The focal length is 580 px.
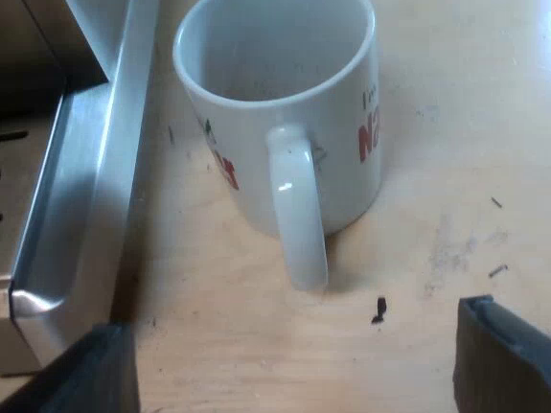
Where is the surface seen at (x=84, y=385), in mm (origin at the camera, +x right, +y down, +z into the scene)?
(-28, 27, 87)

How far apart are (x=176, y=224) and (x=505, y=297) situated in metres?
0.166

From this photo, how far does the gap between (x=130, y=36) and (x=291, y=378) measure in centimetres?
20.5

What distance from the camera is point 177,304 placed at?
28.4cm

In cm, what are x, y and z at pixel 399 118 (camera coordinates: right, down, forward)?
(6.9, -4.9, 32.7)

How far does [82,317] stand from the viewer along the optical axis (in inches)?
9.71

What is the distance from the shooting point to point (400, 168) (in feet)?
1.007

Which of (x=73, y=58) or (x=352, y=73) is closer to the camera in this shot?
(x=352, y=73)

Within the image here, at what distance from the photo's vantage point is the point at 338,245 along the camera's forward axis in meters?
0.286

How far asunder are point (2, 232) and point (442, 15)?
0.279 m

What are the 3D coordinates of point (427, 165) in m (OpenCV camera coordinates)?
(0.079, -0.021, 0.305)

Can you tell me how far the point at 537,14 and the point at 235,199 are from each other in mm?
218

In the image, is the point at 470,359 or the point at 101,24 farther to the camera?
the point at 101,24

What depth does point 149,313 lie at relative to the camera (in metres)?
0.283

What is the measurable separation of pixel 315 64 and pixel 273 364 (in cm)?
14.4

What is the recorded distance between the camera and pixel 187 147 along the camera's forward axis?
1.121 feet

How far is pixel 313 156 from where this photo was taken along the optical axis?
0.786 feet

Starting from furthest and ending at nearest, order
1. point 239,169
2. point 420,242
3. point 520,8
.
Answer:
point 520,8 > point 420,242 > point 239,169

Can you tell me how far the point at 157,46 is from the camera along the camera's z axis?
1.300 feet

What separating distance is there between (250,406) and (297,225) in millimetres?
86

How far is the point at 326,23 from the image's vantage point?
0.267m

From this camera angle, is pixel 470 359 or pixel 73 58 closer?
pixel 470 359

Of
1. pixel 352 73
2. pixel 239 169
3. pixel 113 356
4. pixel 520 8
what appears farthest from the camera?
pixel 520 8
